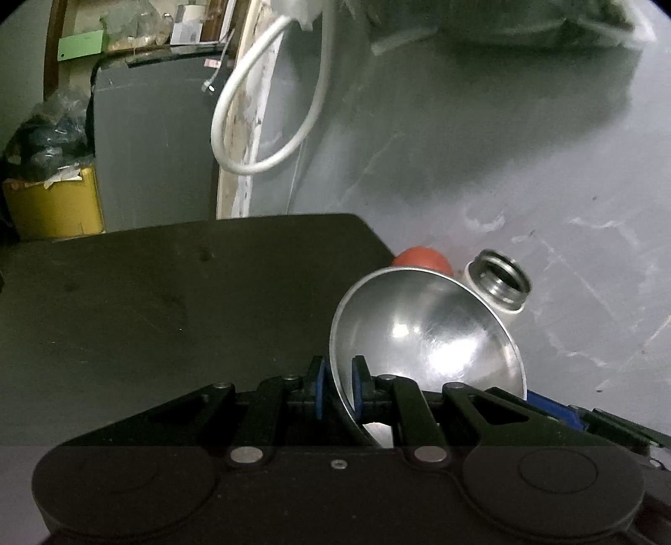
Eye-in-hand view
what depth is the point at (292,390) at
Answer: 10.5 cm
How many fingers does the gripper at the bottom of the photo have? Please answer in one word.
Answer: Two
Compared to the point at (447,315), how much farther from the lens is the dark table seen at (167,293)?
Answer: 5.6 cm
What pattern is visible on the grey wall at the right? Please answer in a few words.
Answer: Pale, marble-like veins
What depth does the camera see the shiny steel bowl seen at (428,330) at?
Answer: 20.6 cm
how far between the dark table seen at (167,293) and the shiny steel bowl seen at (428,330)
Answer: 22.8 cm
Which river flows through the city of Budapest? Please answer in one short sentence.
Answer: The Danube flows through Budapest.
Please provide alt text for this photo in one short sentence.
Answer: A black gripper is positioned at the rim of a shiny metal bowl beside a dark surface.
